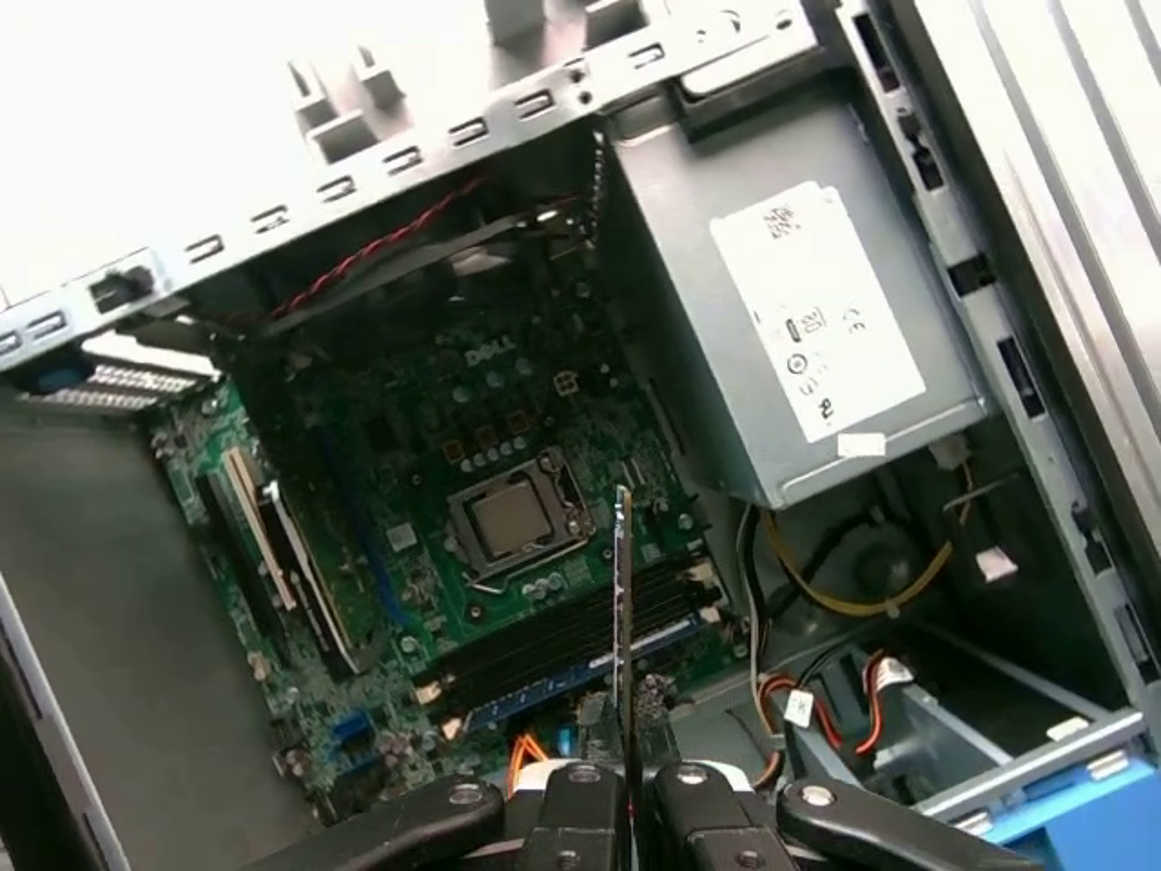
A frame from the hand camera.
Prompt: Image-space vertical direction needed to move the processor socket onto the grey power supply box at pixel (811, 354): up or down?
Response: up

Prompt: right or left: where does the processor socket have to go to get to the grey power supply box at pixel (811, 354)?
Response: right

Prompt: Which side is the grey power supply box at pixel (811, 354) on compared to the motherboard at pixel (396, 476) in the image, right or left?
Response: right

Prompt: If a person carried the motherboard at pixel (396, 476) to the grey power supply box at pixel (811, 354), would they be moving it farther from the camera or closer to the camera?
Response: closer

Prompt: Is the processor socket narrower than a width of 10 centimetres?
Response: yes

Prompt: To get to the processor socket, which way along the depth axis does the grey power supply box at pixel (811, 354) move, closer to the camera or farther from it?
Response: farther

